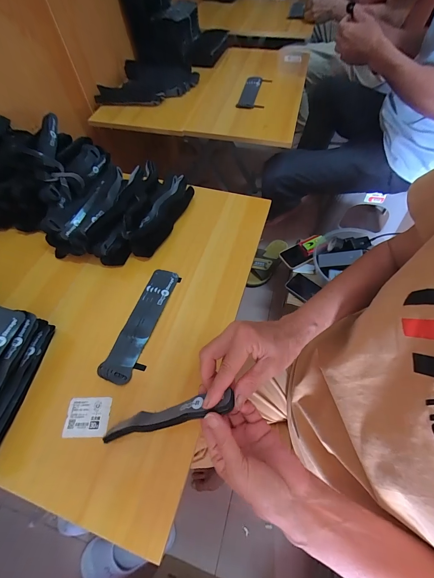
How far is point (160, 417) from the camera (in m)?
0.275
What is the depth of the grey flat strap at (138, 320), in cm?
41.8
